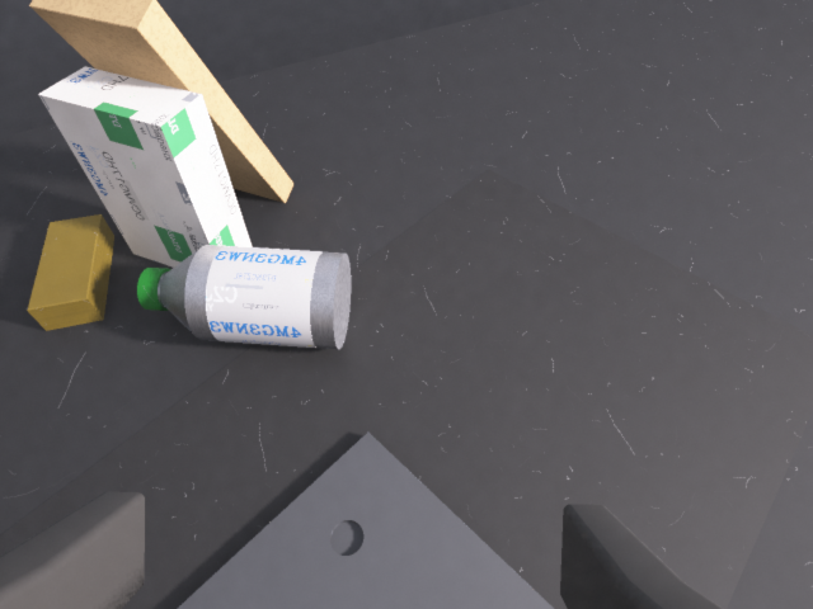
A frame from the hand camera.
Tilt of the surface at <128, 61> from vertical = 25 degrees
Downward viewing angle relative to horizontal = 51 degrees
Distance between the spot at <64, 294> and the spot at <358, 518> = 26.6 centimetres
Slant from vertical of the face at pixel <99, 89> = 90 degrees
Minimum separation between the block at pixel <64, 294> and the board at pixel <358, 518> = 21.2 centimetres
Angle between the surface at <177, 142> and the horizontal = 90 degrees
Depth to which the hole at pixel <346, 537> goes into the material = 0.4 centimetres
